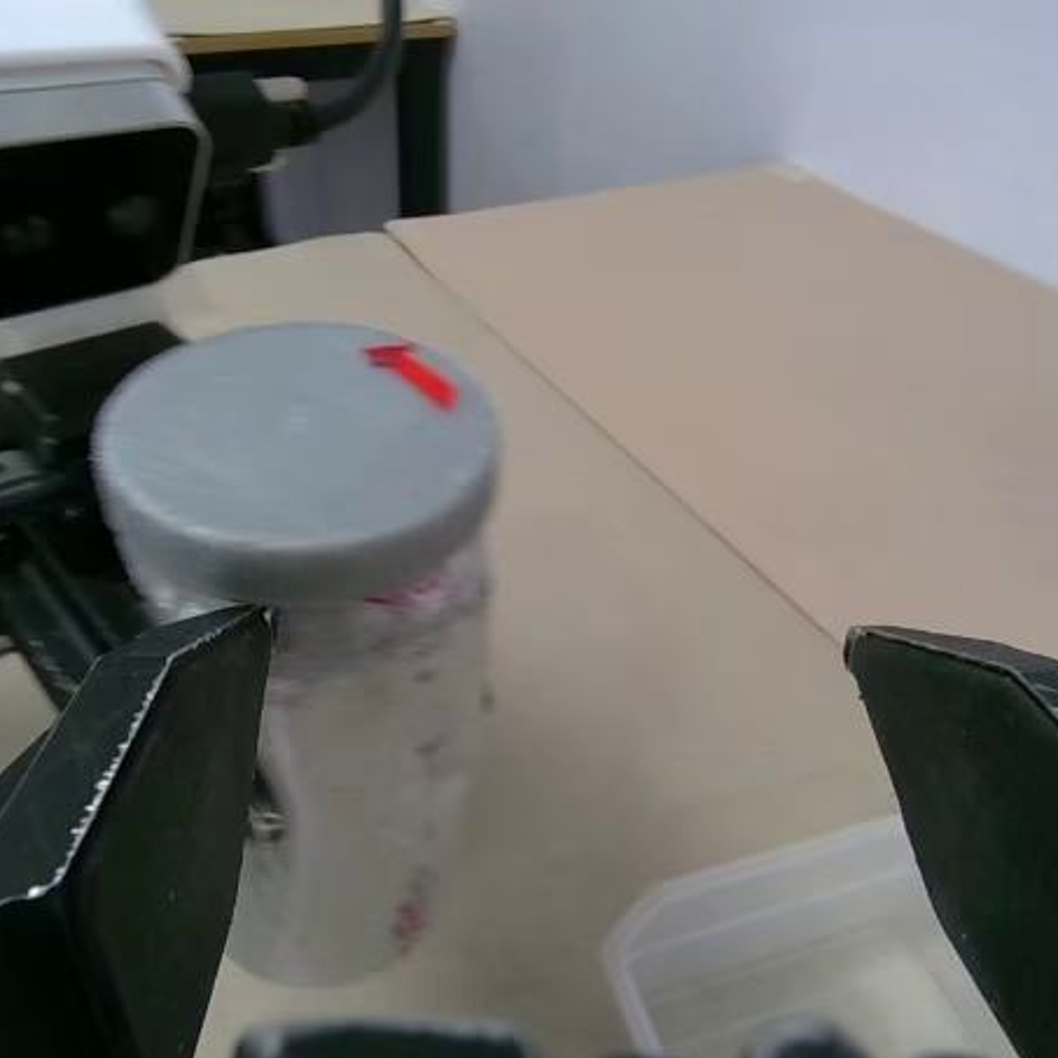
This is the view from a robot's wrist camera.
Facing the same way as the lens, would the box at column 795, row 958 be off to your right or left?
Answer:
right
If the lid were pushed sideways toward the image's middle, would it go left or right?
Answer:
right
